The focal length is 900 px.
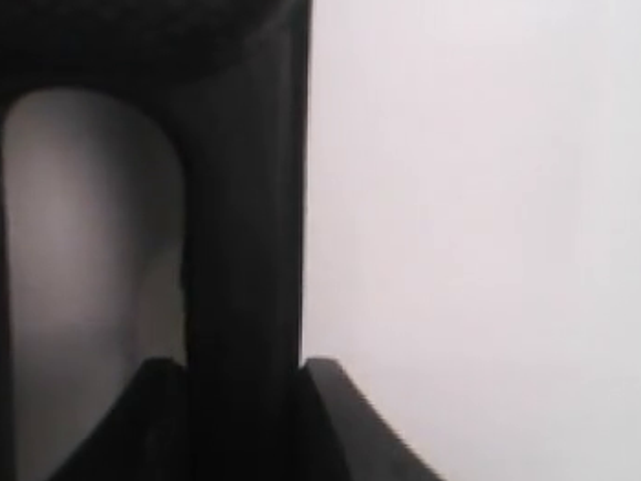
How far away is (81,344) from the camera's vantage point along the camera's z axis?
0.452 ft

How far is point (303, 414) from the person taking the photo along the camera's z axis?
0.334 feet

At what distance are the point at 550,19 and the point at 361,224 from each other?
4.0cm

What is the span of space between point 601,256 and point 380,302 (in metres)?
0.036

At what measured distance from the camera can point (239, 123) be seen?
3.75 inches

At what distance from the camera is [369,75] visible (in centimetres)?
13.3

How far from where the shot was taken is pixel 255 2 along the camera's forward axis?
0.276 ft

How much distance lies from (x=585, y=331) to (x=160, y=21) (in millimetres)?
97

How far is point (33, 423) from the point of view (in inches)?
5.52

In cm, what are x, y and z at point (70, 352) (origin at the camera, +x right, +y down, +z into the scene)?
(-3.9, 1.7, 13.8)

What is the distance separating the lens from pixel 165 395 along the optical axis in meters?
0.103

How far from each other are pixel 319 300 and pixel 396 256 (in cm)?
1.4

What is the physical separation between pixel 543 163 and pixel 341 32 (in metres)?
0.037

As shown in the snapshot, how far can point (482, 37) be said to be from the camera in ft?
0.440

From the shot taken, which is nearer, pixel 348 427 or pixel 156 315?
pixel 348 427

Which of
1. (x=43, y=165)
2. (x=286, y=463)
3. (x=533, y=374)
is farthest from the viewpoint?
(x=533, y=374)

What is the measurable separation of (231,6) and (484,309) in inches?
3.15

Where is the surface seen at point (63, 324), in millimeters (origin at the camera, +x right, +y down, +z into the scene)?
(-40, 13, 136)

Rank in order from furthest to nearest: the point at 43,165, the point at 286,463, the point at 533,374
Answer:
the point at 533,374
the point at 43,165
the point at 286,463

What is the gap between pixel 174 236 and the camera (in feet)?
0.445

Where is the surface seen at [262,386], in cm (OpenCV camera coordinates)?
(-0.7, 1.7, 10.4)

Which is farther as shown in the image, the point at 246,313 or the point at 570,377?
the point at 570,377

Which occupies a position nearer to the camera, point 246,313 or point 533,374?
point 246,313
